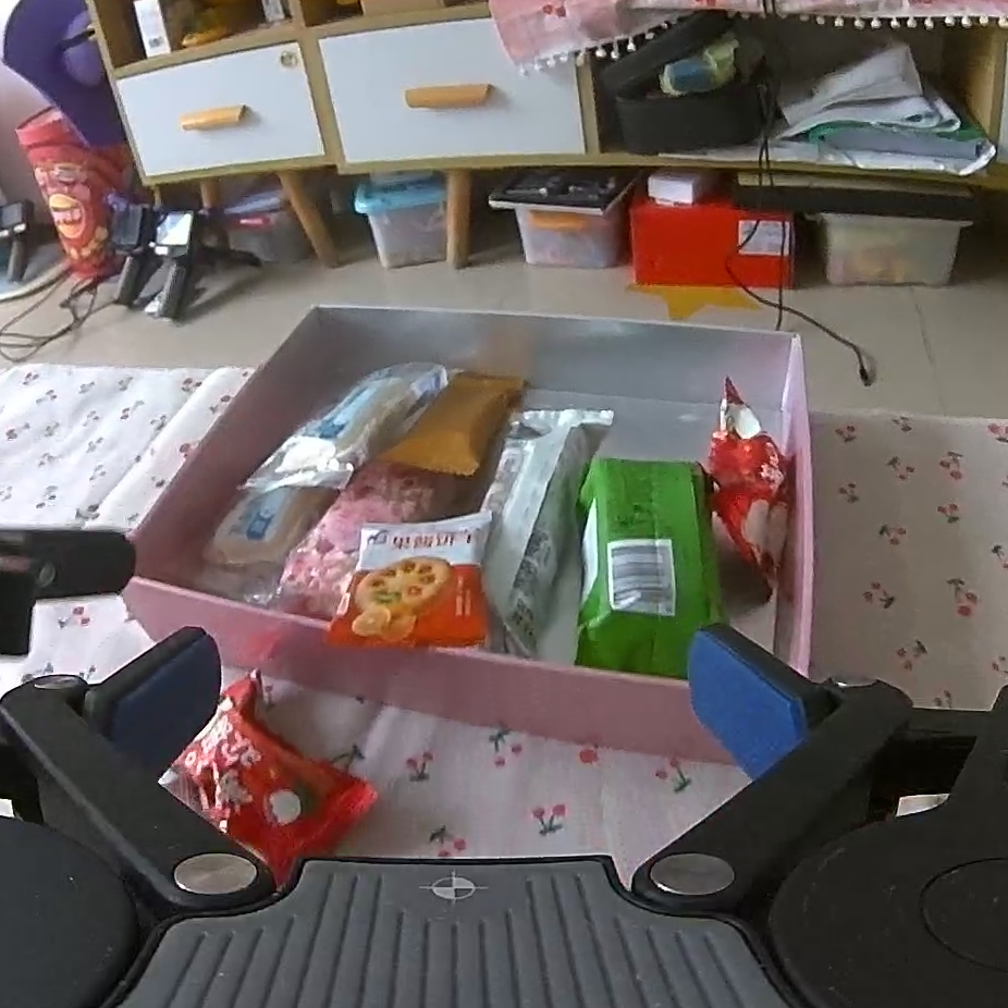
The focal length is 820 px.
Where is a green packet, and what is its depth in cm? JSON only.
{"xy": [650, 576], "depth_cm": 25.5}
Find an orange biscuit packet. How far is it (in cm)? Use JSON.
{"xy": [414, 591], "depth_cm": 26.5}
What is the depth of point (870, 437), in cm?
35.5
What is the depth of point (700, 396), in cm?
38.7
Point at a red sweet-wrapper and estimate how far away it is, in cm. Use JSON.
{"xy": [747, 468], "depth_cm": 30.4}
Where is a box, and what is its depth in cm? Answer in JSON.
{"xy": [656, 375], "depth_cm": 38.9}
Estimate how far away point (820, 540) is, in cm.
31.6
